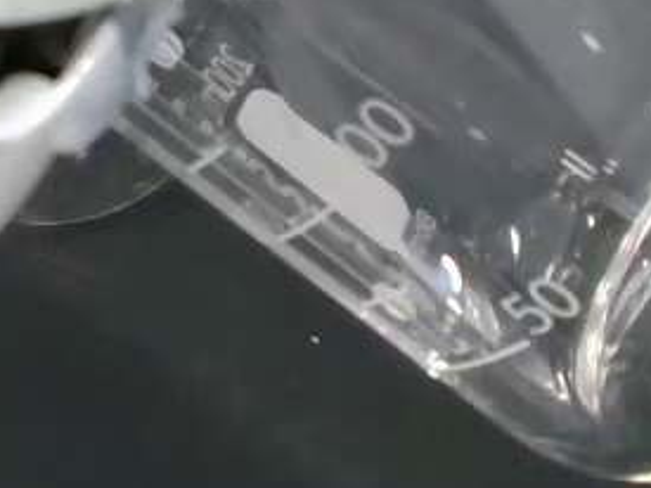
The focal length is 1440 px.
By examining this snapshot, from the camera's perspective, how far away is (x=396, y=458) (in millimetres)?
239

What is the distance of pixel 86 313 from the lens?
243 millimetres

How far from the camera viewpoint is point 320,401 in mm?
241

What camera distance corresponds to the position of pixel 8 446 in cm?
23.6

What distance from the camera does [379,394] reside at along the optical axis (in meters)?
0.24

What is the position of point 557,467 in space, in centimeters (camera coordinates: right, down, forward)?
(3.8, 3.7, 24.0)

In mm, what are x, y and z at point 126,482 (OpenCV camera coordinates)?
(-33, 39, 235)

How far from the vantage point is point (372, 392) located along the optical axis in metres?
0.24

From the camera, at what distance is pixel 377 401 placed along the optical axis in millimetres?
242

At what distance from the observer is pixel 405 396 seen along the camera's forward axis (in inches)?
9.54

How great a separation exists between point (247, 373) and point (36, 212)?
4.6 centimetres

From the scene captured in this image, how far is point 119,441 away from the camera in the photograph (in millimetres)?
237

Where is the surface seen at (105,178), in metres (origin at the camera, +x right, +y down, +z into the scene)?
(-0.038, -0.011, 0.250)
